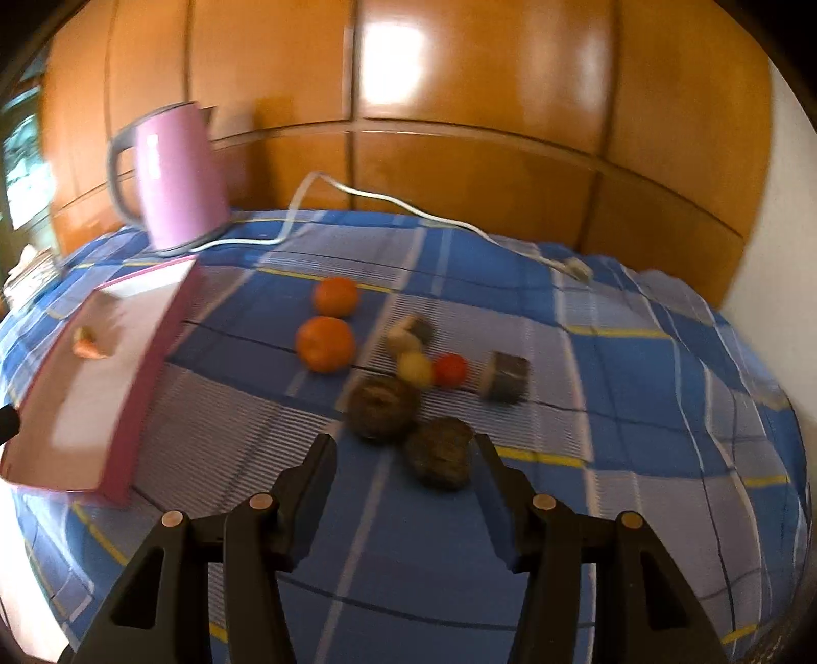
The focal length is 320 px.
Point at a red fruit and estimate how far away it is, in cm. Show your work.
Pixel: (449, 367)
Endpoints: (450, 353), (450, 388)
Apparent size = 388 - 353 = 35 px
Actual size ~ 2.3 cm
Distance from the camera = focal length * actual size / apparent size = 320 * 2.3 / 35 = 21.0 cm
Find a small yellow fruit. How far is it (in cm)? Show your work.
Pixel: (415, 367)
Endpoints: (397, 371), (433, 371)
Apparent size = 433 - 397 = 36 px
Actual size ~ 2.4 cm
Distance from the camera = focal length * actual size / apparent size = 320 * 2.4 / 36 = 21.3 cm
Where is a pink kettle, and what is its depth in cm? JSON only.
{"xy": [183, 194], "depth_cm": 32.4}
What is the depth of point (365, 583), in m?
0.119
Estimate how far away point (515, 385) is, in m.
0.190
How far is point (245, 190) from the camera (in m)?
0.487
